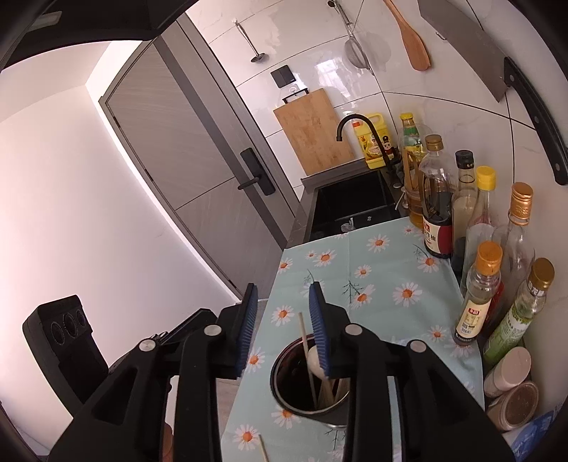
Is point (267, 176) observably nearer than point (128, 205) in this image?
Yes

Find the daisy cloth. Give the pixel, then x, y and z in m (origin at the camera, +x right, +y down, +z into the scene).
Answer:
(383, 284), at (0.221, 0.105, 0.427)

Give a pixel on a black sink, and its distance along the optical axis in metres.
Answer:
[351,202], 0.991 metres

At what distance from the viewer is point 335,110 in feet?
2.719

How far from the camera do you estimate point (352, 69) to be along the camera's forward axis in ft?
2.264

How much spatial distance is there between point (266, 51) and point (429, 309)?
3.544 ft

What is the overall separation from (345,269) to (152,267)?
4.275 ft

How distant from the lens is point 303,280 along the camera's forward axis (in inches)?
22.24

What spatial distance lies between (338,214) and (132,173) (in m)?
1.408

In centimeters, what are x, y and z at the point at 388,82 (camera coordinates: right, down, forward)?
(37.2, -53.7, 55.3)

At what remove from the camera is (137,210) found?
1266 mm

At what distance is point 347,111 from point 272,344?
0.929 metres

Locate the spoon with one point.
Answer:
(315, 359)

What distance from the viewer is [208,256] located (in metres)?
1.642

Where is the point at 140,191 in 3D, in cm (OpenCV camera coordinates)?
(-101.3, -31.7, 130.4)

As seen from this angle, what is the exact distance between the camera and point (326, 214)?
0.964 metres

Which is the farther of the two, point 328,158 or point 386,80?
point 328,158

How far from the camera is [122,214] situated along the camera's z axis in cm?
115.5

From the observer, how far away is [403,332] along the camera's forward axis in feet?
1.051

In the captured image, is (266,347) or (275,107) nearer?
(266,347)
